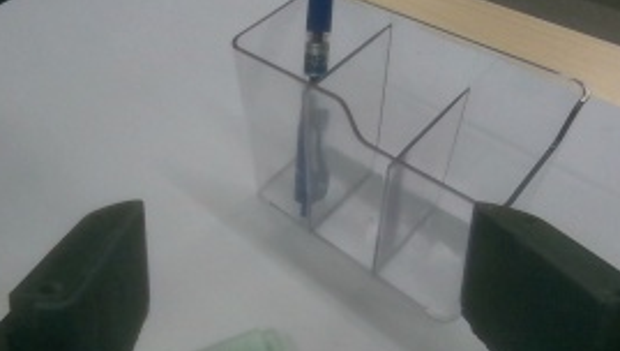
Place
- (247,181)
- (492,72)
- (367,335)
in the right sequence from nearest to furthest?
1. (492,72)
2. (367,335)
3. (247,181)

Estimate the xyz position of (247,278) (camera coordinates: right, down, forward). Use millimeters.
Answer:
(-32, 53, 254)

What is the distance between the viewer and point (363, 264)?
257mm

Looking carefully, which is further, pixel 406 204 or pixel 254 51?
pixel 254 51

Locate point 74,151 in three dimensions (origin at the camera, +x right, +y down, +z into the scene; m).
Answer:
(-0.155, -0.016, 0.316)

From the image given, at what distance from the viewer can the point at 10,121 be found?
33.8 centimetres

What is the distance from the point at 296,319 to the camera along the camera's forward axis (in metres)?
0.239

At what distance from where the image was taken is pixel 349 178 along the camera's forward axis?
21.7 cm

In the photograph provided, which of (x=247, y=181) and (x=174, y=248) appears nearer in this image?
(x=174, y=248)

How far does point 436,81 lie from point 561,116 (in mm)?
53

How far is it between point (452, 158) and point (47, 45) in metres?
0.338

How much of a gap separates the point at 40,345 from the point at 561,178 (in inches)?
11.64

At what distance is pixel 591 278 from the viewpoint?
7.4 cm

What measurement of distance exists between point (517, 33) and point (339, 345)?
0.317m

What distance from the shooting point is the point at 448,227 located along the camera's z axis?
0.633 feet

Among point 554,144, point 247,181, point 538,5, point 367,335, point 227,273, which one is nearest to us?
point 554,144

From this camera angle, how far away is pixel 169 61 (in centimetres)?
38.0

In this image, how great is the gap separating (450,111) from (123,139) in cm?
21.0

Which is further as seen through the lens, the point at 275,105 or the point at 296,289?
the point at 296,289

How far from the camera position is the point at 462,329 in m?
0.237

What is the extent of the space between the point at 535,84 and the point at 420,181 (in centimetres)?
6.2

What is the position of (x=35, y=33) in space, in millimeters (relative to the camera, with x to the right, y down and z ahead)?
(-235, -122, 412)

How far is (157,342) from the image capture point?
9.08 inches
